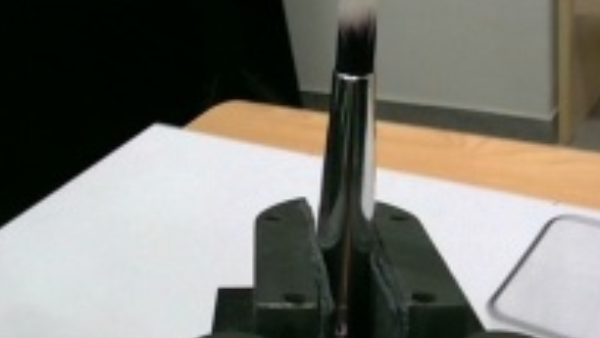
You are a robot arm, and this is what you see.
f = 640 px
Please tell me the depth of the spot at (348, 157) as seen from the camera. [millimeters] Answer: Maybe 94 mm.
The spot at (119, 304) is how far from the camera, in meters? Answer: The depth is 0.418 m.
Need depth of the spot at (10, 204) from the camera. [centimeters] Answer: Depth: 131.0 cm.
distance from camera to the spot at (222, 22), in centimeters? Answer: It's 157.7 cm away.
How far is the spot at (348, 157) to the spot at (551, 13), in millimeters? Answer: About 1454 mm apart.
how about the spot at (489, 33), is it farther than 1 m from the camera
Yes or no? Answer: yes
